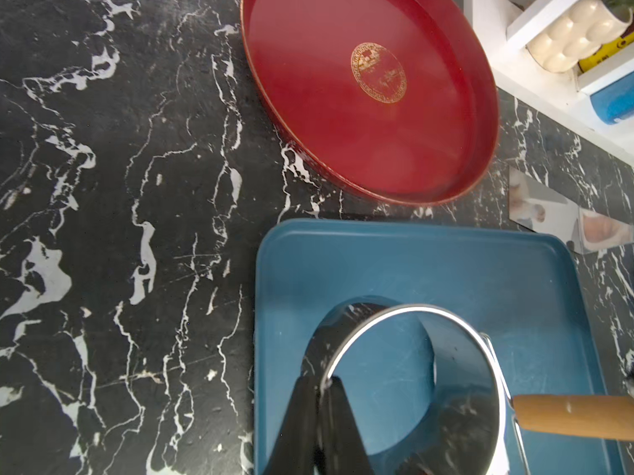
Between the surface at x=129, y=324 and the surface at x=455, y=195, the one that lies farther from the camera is the surface at x=455, y=195.
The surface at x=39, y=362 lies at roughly 167 mm from the camera.
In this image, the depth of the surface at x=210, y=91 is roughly 237 mm.
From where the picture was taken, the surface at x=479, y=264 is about 294 mm away.
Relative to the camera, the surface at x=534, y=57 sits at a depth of 401 mm.
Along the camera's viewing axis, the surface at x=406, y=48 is 330 mm out.
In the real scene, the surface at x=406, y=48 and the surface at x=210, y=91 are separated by 237 mm, point to point.
